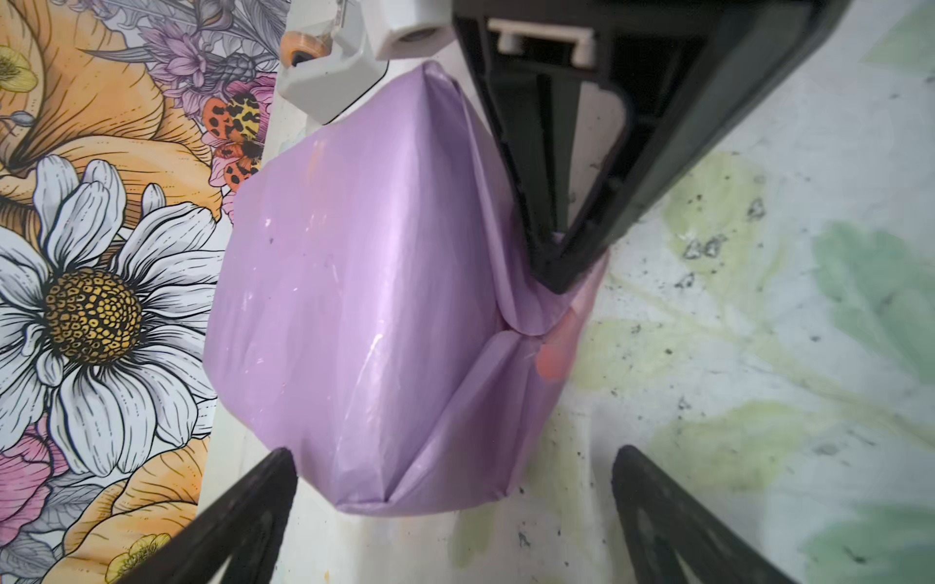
What's the along-axis gap between the gripper tips and the paper seen at (354, 282) in centimetres? A rough figure will do. Digits only.

3

Which way should I jog the tool to line it up with the paper seen at (354, 282), left or right?

left

Tell me whether the paper seen at (354, 282) is above or below the gripper axis in the wrist view, and how far. Give it in centimetres. A rough figure will do. Digits only. Positive means up.

+4

